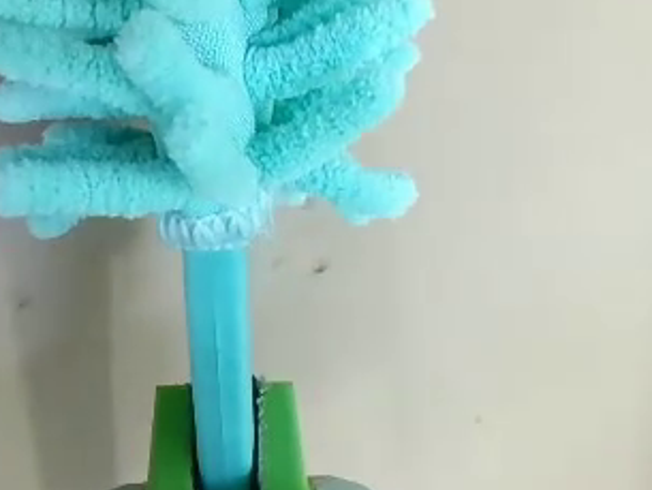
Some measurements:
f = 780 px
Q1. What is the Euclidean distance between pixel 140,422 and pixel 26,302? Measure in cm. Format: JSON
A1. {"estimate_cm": 4.5}

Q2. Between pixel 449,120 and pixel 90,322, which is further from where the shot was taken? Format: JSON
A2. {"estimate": "pixel 449,120"}

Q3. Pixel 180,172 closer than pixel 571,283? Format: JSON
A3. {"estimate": true}

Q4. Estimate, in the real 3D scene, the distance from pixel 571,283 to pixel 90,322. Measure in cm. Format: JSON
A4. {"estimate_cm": 17.0}

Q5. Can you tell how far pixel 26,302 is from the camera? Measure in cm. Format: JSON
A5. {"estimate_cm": 17.3}

